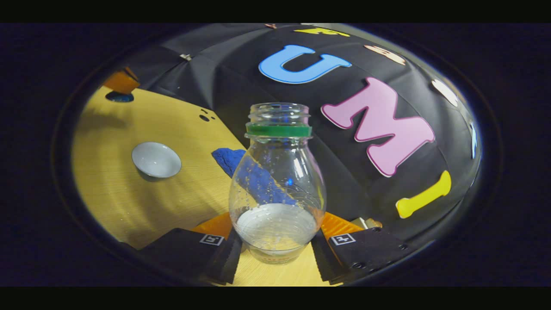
If I'm looking through this camera, how far away is the surface at (280, 131)?
(A) 4.4 cm (B) 7.2 cm (C) 2.7 cm (D) 11.7 cm
B
Which one is farther, camera-wise: the surface at (264, 77) or the surface at (267, 177)?
(A) the surface at (264, 77) (B) the surface at (267, 177)
A
How far apart are the surface at (267, 177) and the surface at (377, 93) in real space, point to point?
(A) 108.5 cm (B) 55.9 cm
B
distance camera the surface at (217, 93)
(A) 110.6 cm (B) 60.8 cm (C) 366.4 cm (D) 201.3 cm
B
Of the surface at (377, 93) and the surface at (161, 158), is the latter farther from the camera?
(A) No (B) Yes
A
